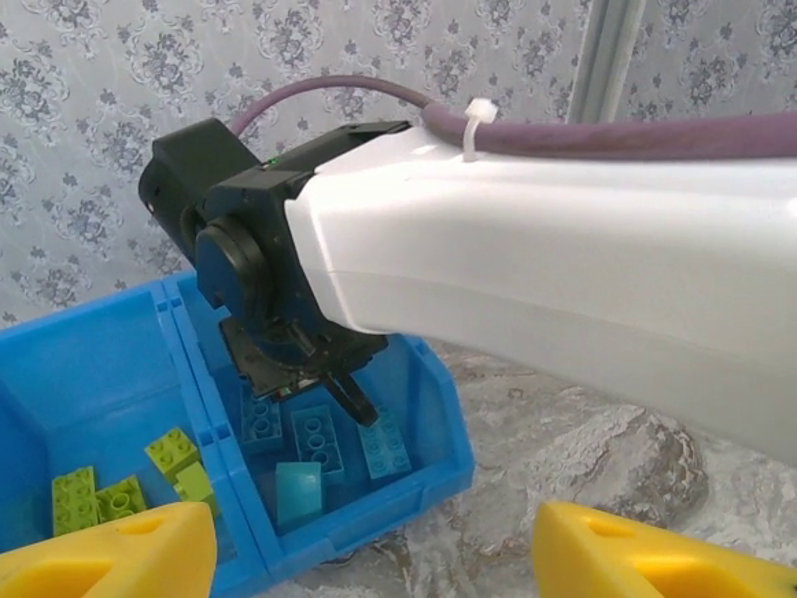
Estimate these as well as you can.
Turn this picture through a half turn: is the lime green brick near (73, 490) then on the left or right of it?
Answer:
Right
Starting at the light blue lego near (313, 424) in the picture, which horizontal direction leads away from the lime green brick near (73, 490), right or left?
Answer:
Right
